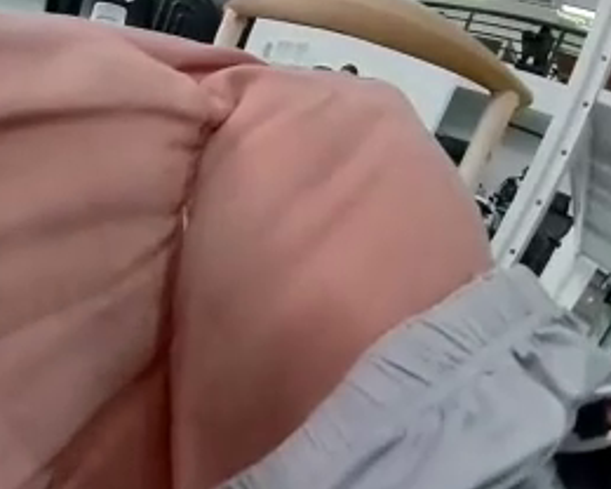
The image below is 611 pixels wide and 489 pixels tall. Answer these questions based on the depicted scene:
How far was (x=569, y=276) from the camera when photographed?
6.906ft

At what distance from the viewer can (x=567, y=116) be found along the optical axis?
33.8 cm

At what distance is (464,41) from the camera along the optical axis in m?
0.32

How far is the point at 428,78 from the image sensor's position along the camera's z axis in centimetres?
387.6

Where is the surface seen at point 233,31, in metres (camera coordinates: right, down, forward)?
(-0.091, -0.281, 0.440)

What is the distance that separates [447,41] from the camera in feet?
1.05

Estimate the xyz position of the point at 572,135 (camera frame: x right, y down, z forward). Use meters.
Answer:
(0.288, -0.130, 0.338)

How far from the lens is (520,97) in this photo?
0.35m

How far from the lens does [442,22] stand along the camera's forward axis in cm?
31.4

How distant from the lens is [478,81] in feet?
1.14

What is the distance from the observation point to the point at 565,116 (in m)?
0.34

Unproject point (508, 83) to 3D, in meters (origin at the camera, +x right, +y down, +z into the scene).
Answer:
(0.210, -0.176, 0.340)
